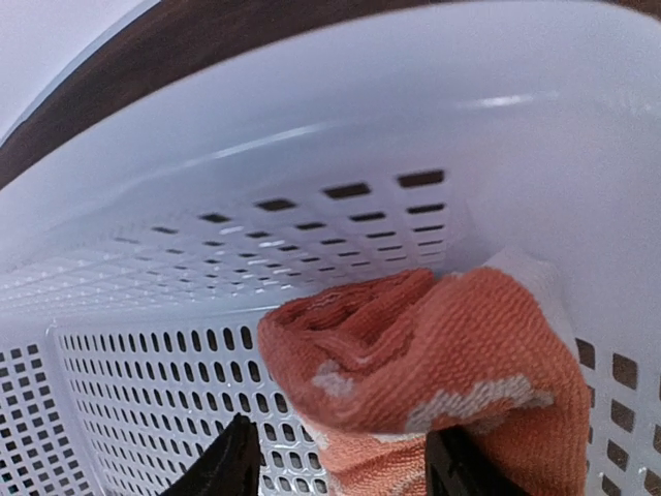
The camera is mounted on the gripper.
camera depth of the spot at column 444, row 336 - 66 mm
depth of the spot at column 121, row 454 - 182 mm
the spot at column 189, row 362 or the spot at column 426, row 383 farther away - the spot at column 189, row 362
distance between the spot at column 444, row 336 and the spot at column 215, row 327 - 118 mm
